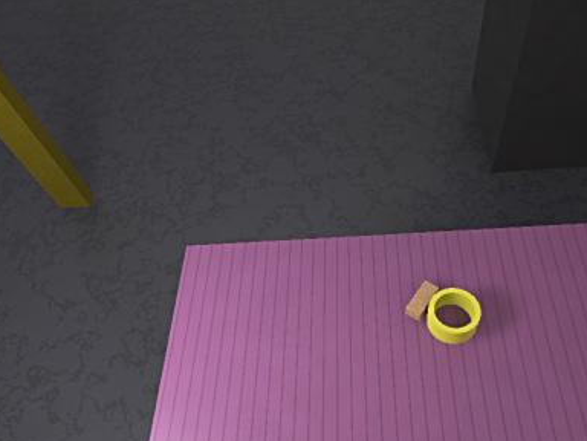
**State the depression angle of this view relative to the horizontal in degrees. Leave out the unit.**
51

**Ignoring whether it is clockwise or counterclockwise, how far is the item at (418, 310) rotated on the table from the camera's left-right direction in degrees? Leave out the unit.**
52

